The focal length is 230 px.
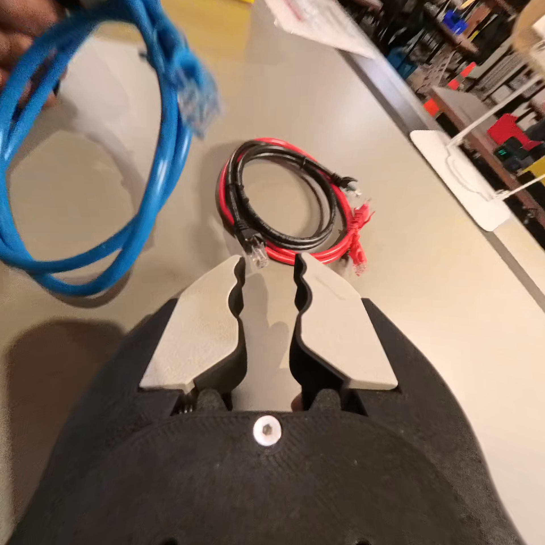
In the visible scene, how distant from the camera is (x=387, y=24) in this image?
2.854 meters

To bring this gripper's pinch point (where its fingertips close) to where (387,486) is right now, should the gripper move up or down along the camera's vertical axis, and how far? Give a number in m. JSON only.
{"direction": "down", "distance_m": 0.048}

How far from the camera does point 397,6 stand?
8.693ft

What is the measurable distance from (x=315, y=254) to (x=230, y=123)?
17.1 cm

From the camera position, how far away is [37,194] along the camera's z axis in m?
0.144

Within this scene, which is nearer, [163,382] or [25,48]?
[163,382]

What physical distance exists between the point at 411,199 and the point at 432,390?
1.119ft

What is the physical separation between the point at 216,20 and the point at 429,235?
0.419 meters

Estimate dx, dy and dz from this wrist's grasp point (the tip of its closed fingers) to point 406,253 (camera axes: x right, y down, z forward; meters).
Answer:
(0.161, -0.014, 0.128)

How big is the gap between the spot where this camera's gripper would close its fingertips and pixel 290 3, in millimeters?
619

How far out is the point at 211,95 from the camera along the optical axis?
83mm

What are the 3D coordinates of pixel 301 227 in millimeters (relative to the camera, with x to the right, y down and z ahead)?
(29, -44, 223)

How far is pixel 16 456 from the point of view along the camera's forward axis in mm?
99

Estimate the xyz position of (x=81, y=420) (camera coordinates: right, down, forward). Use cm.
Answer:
(-4.6, 3.6, 5.5)

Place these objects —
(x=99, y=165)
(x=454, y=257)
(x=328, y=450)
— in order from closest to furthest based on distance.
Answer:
1. (x=328, y=450)
2. (x=99, y=165)
3. (x=454, y=257)

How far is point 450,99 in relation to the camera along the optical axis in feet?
4.456

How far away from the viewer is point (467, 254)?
0.330m

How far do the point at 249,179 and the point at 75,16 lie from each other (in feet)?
0.449

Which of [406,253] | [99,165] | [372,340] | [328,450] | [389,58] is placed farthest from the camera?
[389,58]

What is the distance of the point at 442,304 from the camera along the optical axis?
26.0 cm

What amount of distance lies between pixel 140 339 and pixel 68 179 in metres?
0.150

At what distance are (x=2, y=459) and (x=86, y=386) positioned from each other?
0.035 m

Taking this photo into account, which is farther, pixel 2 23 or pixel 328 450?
pixel 2 23

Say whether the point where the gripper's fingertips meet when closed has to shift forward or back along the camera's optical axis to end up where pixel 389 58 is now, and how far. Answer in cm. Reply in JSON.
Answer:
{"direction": "forward", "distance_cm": 291.7}

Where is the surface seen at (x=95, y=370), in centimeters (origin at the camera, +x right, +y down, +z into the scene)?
(-9.4, 5.2, 12.1)

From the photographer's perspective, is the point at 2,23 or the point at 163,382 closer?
the point at 163,382

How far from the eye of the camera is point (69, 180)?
0.508 feet
